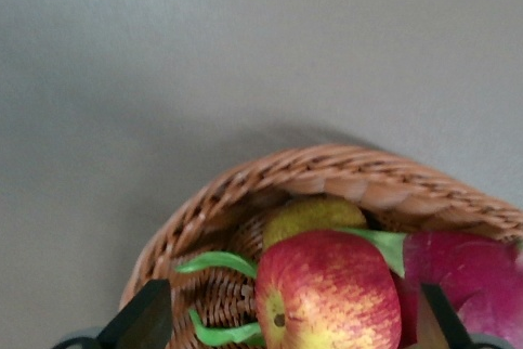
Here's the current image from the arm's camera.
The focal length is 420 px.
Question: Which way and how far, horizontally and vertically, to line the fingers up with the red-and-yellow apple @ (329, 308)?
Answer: 1.4 cm to the right and 0.4 cm down.

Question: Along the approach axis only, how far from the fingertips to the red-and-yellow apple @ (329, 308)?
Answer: 0.7 cm.

